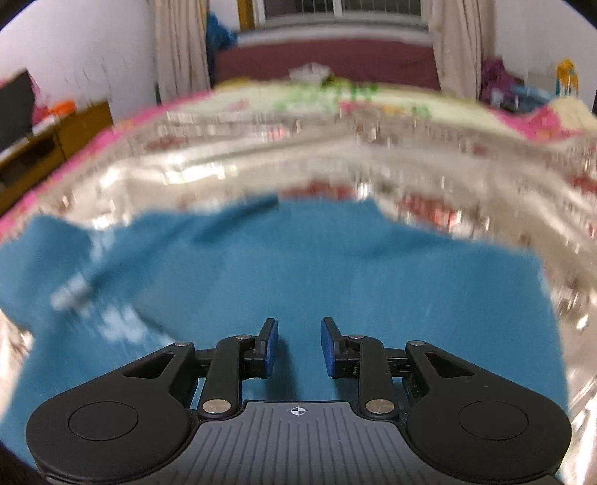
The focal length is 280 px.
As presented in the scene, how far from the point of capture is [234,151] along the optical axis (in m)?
0.413

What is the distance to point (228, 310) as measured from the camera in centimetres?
19.6

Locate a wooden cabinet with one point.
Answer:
(56, 142)

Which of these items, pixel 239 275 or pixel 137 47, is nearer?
pixel 239 275

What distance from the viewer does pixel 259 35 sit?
5.157ft

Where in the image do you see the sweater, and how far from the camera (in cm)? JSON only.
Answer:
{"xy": [336, 269], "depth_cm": 21.6}

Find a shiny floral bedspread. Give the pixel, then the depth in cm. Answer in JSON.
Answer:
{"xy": [336, 164], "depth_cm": 37.7}

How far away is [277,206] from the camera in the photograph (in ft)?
0.914

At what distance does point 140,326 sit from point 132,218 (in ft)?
0.455

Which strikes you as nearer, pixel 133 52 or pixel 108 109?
pixel 108 109

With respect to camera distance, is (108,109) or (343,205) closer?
(343,205)

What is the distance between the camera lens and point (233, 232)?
25.5 centimetres

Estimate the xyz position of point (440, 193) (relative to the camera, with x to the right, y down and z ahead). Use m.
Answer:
(0.174, -0.080, 0.309)

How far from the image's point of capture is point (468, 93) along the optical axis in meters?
1.234

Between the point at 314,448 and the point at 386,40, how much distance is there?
2.021m

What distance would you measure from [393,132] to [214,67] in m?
1.910

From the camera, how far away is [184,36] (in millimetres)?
1430

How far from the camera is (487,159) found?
0.386 m

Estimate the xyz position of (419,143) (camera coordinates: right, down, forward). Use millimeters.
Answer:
(217, -206, 442)

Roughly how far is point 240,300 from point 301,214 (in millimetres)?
108
